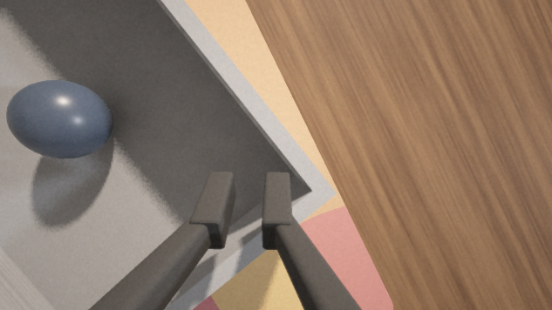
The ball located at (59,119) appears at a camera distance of 0.11 metres.
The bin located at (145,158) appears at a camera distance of 0.15 metres.
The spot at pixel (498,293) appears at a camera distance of 0.16 metres.
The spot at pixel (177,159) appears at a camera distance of 0.15 metres.
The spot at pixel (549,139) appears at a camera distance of 0.16 metres.
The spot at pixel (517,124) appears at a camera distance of 0.16 metres.
